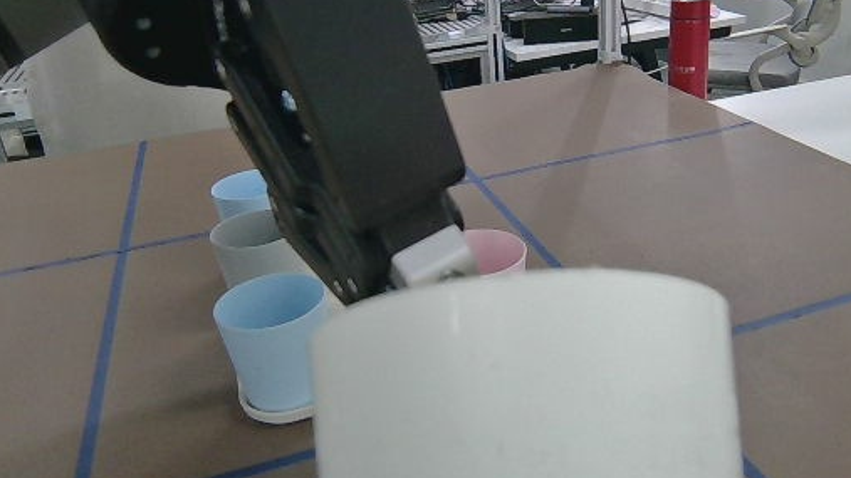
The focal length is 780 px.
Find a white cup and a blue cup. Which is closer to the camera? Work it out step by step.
White cup: at (529, 436), depth ≈ 14.7 cm
Blue cup: at (252, 332), depth ≈ 50.5 cm
Compare the depths: 14.7 < 50.5
Answer: white cup
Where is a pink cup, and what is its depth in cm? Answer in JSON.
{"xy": [499, 252], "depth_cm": 60.8}
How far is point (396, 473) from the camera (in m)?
0.154
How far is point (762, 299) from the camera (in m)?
0.652
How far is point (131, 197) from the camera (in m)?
0.970
